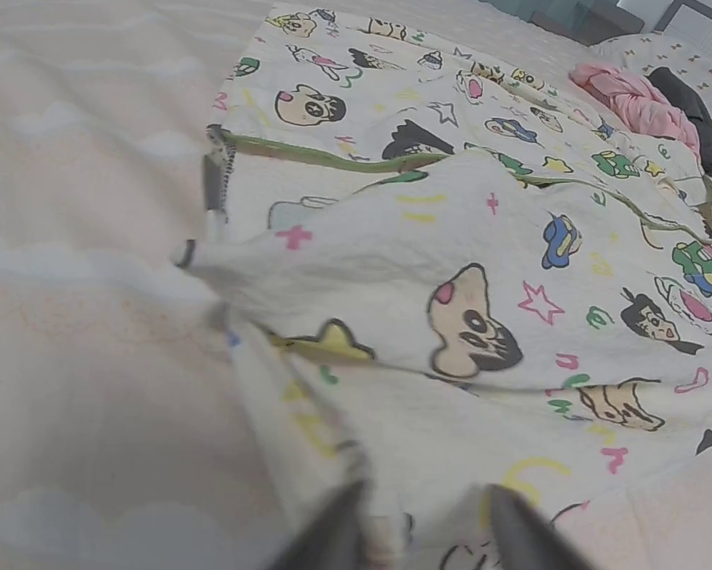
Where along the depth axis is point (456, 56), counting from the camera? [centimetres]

33.2 cm

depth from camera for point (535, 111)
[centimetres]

32.8 cm

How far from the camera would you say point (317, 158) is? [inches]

6.7 in

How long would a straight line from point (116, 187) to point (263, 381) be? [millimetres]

103 mm

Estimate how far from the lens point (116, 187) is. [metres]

0.137 m

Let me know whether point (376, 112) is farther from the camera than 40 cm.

no

